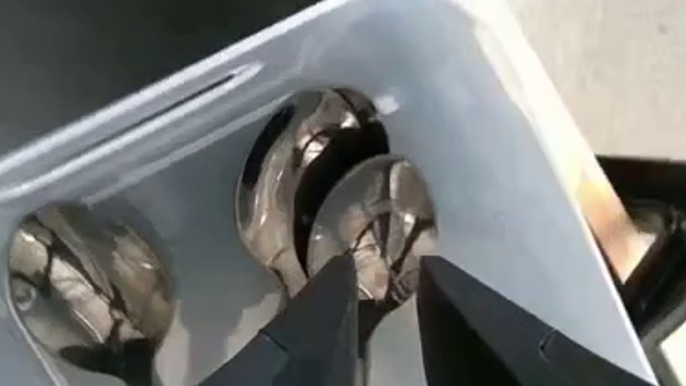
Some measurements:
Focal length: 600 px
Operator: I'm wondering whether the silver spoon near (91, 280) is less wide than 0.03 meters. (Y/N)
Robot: N.
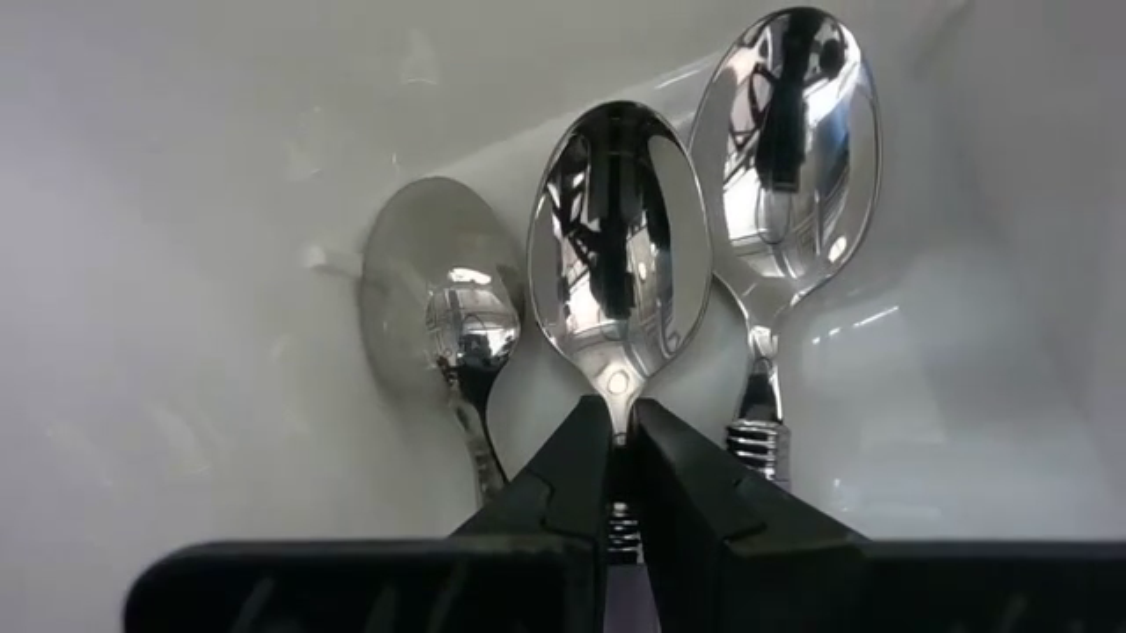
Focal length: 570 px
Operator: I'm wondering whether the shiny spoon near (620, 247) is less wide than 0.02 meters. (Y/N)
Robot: N.
